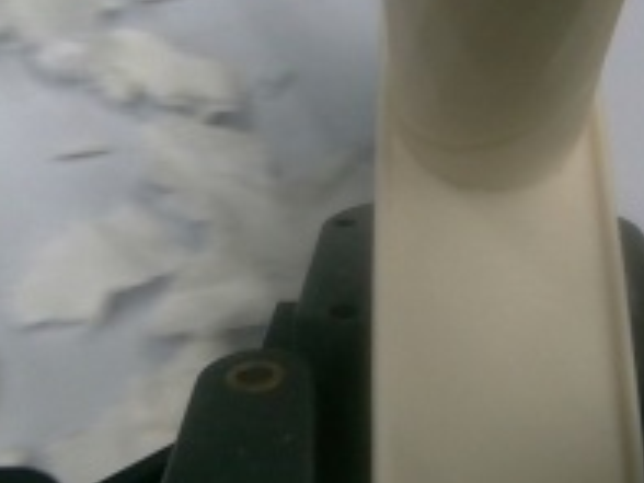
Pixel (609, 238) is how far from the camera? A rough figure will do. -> Roughly 8 centimetres.
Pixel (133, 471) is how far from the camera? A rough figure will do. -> Roughly 7 centimetres.
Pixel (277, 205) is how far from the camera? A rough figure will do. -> Roughly 15 centimetres.
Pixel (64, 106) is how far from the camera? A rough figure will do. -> Roughly 15 centimetres.
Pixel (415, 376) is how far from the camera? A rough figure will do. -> Roughly 8 centimetres.
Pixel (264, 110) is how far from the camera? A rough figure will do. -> Roughly 16 centimetres.
